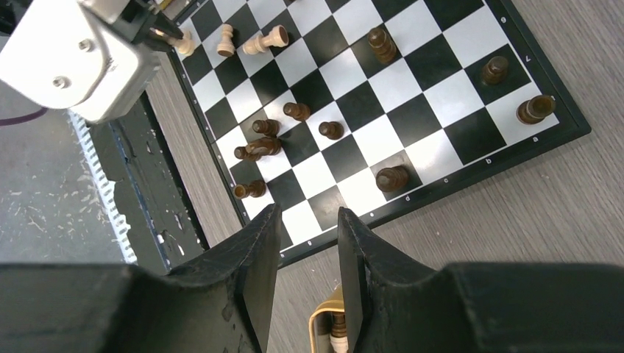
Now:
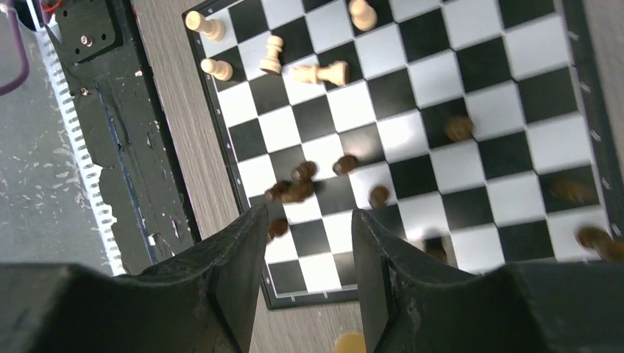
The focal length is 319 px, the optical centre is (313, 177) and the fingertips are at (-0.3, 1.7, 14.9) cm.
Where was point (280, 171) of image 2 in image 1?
[250, 135]
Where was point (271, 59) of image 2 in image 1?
[225, 42]
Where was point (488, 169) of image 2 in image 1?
[421, 79]
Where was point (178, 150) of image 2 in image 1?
[171, 149]
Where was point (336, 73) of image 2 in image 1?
[276, 35]
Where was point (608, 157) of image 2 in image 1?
[524, 36]
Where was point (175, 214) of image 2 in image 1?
[176, 207]
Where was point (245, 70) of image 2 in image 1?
[209, 60]
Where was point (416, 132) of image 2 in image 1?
[352, 66]
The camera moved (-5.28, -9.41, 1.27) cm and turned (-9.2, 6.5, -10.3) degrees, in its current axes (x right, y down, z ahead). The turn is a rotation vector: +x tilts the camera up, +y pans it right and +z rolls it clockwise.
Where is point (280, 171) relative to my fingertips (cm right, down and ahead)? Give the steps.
Match in image 1: (250, 135)
Lens distortion: small
Corrected for the turn = (250, 135) rotated by (9.2, -6.5, 10.3) degrees = (222, 65)
Parallax in y = 65 - 171 = -106 px
Pixels from centre = 65 - 177 = -112 px
Depth = (focal length × move down - pixels from centre × move ahead) / parallax = (319 × (-9.41) - (-112) × 1.27) / (-106) = (-3001.79 - (-142.24)) / (-106) = -2859.55 / (-106) = 27.0 cm
Right of the camera = (x - centre x) × depth / focal length = (280 - 313) × 27.0 / 319 = -2.8 cm
Down from the camera = (y - centre y) × depth / focal length = (171 - 177) × 27.0 / 319 = -0.5 cm
Offset = (right, down, depth) - fingertips = (-2.8, -0.5, 27.0) - (-0.3, 1.7, 14.9) = (-2.5, -2.2, 12.1) cm
If I closed now, would that point be between the fingertips? no
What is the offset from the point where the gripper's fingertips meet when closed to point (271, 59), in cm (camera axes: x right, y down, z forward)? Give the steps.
Match in image 1: (225, 42)
Lens distortion: small
Corrected for the turn = (225, 42) rotated by (9.2, -6.5, 10.3) degrees = (209, -49)
Parallax in y = -49 - 59 = -108 px
Pixels from centre = -49 - 177 = -226 px
Depth = (focal length × move down - pixels from centre × move ahead) / parallax = (319 × (-9.41) - (-226) × 1.27) / (-108) = (-3001.79 - (-287.02)) / (-108) = -2714.77 / (-108) = 25.1 cm
Right of the camera = (x - centre x) × depth / focal length = (271 - 313) × 25.1 / 319 = -3.3 cm
Down from the camera = (y - centre y) × depth / focal length = (59 - 177) × 25.1 / 319 = -9.3 cm
Offset = (right, down, depth) - fingertips = (-3.3, -9.3, 25.1) - (-0.3, 1.7, 14.9) = (-3.0, -11.0, 10.2) cm
If I closed now, would that point be between the fingertips? no
